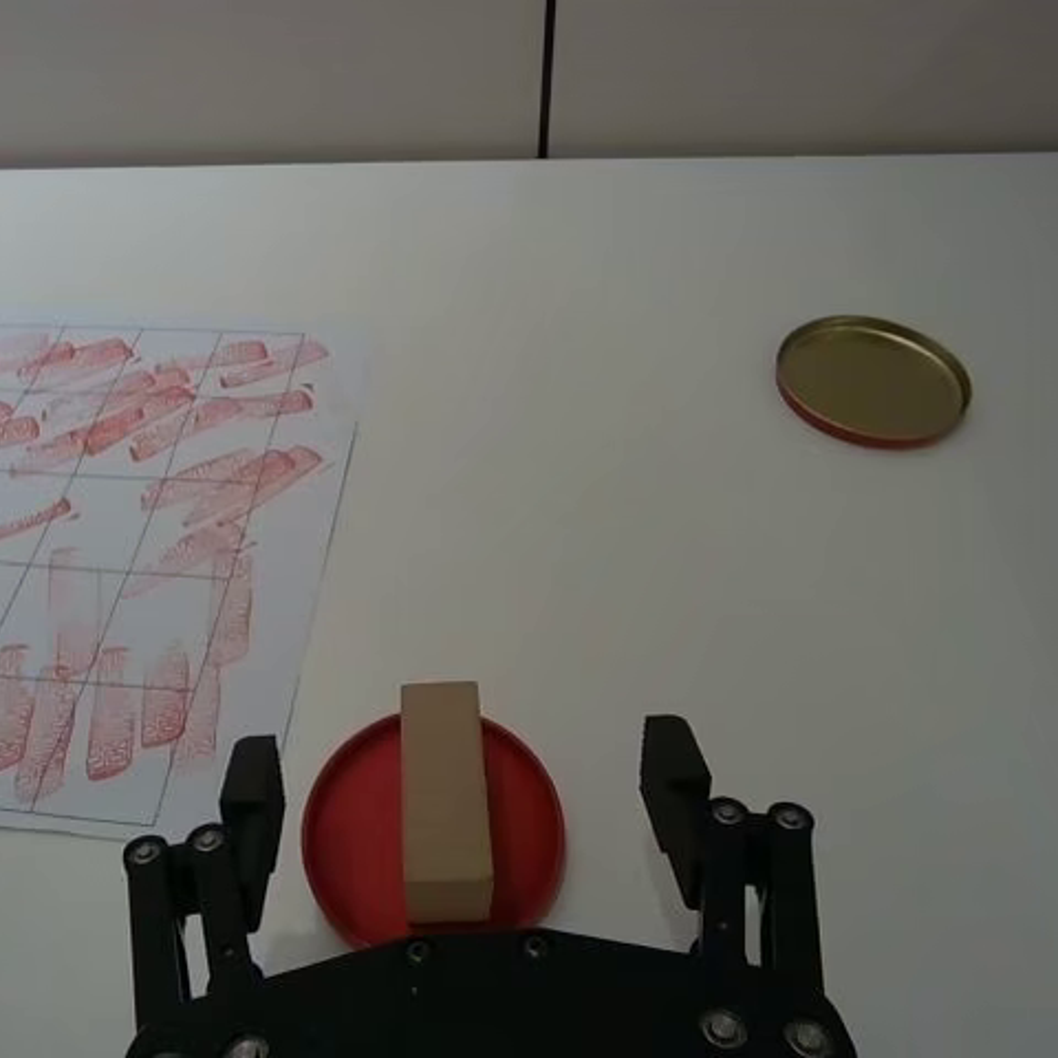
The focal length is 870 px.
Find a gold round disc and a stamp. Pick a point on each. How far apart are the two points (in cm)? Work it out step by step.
Gold round disc: pixel (876, 382), depth ≈ 32.9 cm
Stamp: pixel (441, 801), depth ≈ 19.6 cm
Offset in the image plane ≈ 20.3 cm
Depth offset = 32.9 - 19.6 = 13.3 cm
Straight-line distance = √(offset in the image plane² + depth offset²) = √(20.3² + 13.3²) = 24.3 cm
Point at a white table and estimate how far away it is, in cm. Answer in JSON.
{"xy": [618, 508], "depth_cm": 29.8}
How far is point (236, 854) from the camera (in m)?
0.148
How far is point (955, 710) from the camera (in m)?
0.250
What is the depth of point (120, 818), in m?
0.233
